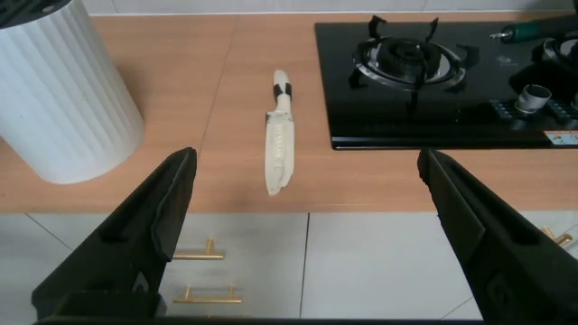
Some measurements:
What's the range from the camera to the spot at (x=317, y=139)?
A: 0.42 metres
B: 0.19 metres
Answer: A
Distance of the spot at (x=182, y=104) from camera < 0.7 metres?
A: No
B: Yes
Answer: B
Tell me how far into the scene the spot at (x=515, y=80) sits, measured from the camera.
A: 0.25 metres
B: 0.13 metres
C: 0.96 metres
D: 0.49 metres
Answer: D
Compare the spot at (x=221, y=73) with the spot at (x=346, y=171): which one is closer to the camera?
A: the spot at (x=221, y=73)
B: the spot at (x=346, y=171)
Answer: B
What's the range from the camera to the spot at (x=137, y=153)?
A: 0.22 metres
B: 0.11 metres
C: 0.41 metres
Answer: C
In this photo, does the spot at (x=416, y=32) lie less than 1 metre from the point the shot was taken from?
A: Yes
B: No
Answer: A
